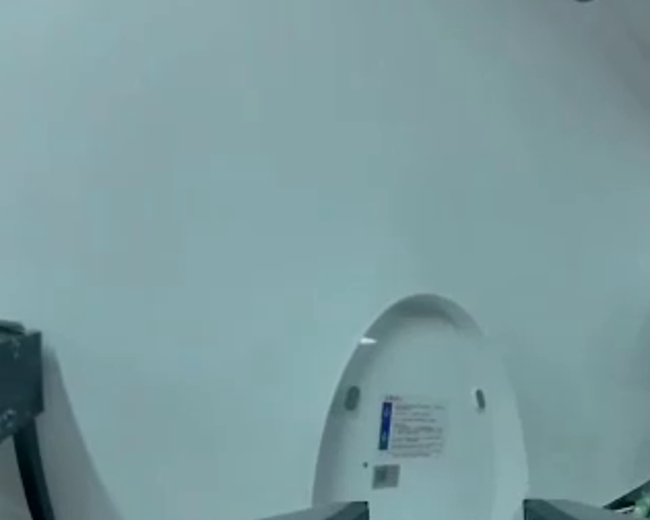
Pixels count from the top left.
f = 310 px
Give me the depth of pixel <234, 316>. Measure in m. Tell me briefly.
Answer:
0.46 metres from the camera.
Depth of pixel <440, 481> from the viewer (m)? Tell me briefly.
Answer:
Roughly 0.45 metres.
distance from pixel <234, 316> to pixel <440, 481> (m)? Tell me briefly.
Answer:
Estimated: 0.46 metres.
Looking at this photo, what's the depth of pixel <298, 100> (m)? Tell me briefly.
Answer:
The depth is 0.55 metres.
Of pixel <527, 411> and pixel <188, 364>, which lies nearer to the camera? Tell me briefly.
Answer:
pixel <188, 364>
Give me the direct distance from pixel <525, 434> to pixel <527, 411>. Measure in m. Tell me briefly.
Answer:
It comes to 0.06 metres.
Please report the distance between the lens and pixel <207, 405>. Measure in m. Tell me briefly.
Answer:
Pixel <207, 405> sits about 0.43 metres away.
